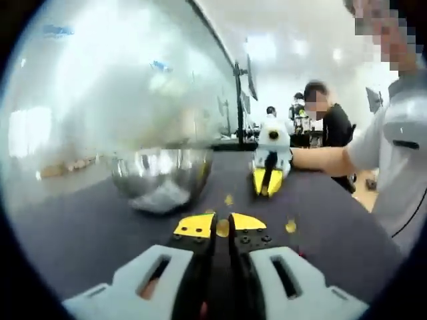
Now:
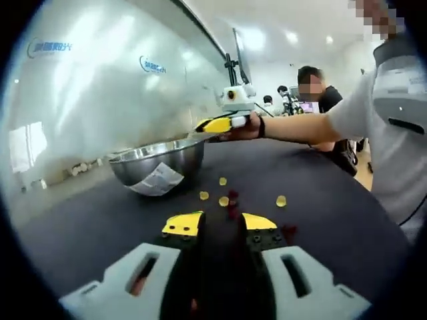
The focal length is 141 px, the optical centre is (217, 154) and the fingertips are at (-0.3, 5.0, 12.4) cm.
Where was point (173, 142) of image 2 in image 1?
[177, 150]
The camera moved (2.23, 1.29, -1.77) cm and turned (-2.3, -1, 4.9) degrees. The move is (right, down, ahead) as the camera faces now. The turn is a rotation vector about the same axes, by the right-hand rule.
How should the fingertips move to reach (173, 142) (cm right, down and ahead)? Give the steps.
Match in image 1: (177, 150)
Lens distortion: small
With the camera's turn undone = (177, 150) rotated by (2.3, 1, -4.9) degrees = (179, 148)
Shift in x = 179 - 173 = 6 px, too small to triangulate
Estimated depth ~ 35.5 cm
Right of the camera ~ -11.5 cm
Down from the camera ~ -3.2 cm
From the fingertips = (right, down, depth) - fingertips = (-11.5, -3.2, 35.5) - (-0.3, 5.0, 12.4) = (-11.2, -8.2, 23.1) cm
Between the fingers? no
